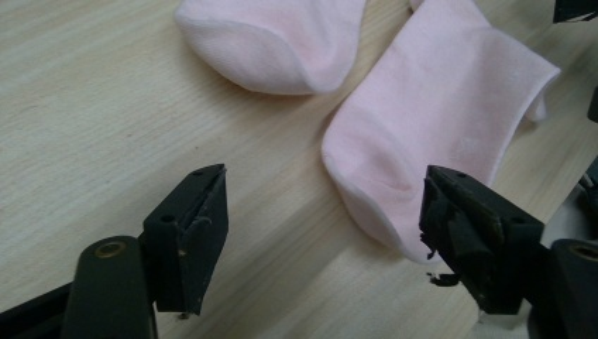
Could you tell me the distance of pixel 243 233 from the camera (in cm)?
11.9

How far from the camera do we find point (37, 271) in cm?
9.9

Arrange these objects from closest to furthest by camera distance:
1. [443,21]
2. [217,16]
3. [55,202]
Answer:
[55,202]
[217,16]
[443,21]

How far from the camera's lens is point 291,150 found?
13.3 centimetres

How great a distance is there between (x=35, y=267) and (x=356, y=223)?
0.380 feet

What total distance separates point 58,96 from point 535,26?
0.271 m

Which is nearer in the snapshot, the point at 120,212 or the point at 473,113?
the point at 120,212

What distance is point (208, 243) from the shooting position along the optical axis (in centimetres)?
8.0

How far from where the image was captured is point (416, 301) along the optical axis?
13.0 centimetres

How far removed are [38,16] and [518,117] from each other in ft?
0.673

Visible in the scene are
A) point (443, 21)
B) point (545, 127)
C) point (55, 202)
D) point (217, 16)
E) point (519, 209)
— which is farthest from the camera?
point (545, 127)

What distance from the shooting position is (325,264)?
124mm

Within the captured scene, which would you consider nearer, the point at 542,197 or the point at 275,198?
the point at 275,198

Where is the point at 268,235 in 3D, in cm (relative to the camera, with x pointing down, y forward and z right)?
(2.6, 12.2, -1.2)

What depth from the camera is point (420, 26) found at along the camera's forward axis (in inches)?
6.05

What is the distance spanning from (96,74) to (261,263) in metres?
0.099

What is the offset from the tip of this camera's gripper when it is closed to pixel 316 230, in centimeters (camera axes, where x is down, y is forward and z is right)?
(1.8, 1.4, -0.2)

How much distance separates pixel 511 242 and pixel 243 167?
0.093 meters

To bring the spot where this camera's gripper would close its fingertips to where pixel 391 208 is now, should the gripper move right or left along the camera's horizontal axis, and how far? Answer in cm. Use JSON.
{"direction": "right", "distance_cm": 3.0}

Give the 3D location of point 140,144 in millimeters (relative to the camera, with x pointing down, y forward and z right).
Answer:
(-10, 118, -61)

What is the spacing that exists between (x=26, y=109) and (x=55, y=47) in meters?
0.027

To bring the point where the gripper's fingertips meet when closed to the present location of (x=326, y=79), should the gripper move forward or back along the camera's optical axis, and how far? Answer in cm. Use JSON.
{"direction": "forward", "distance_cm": 1.8}

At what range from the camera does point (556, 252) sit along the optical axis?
0.063 meters

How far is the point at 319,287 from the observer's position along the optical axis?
0.121 m

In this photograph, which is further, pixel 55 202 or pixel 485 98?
pixel 485 98

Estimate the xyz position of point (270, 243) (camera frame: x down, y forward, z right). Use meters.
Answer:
(0.029, 0.121, -0.011)

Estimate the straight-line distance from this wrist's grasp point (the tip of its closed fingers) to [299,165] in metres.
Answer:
0.023
